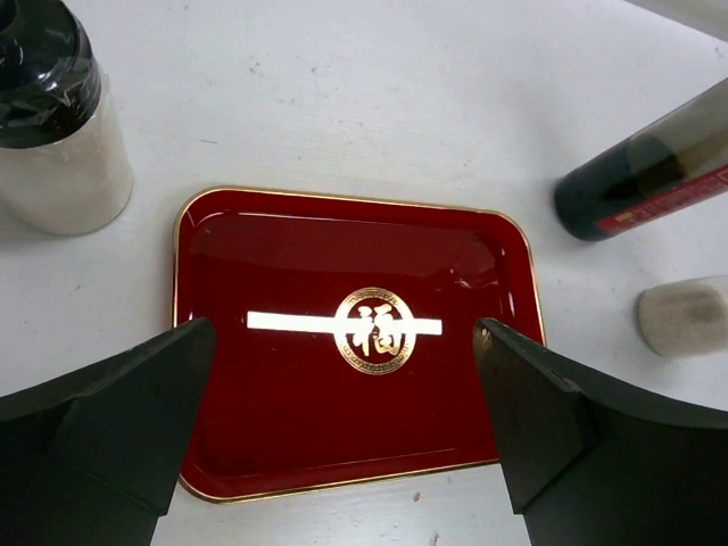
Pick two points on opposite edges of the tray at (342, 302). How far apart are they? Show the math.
Real span ≈ 16.8 cm
Edge pixels: (351, 198), (365, 480)
Span in the image = √((365 − 351)² + (480 − 198)²) = 282 px
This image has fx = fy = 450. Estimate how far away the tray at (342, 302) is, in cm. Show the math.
Distance from the camera = focal length × real span ÷ span in the image = 450 × 16.8 ÷ 282 = 26.8 cm
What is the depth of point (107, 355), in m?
0.23
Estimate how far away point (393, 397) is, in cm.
27.4
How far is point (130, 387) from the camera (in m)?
0.10
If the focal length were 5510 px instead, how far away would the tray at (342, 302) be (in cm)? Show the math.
Distance from the camera = focal length × real span ÷ span in the image = 5510 × 16.8 ÷ 282 = 328.3 cm
